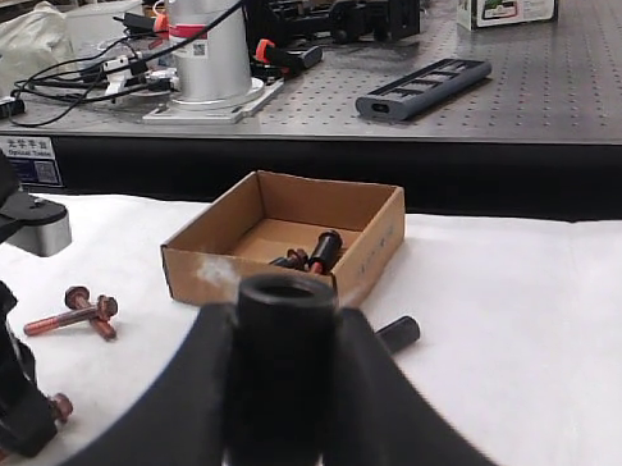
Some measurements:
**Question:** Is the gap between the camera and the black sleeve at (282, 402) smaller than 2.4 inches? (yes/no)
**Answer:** no

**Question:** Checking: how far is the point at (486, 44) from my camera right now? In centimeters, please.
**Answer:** approx. 94.7 centimeters

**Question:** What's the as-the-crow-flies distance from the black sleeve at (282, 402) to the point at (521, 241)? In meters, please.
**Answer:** approx. 0.467 meters

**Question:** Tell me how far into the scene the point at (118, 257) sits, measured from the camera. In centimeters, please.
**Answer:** approx. 57.5 centimeters

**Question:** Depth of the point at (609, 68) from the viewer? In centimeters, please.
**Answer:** approx. 76.7 centimeters

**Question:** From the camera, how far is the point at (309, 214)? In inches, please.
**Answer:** approx. 23.3 inches

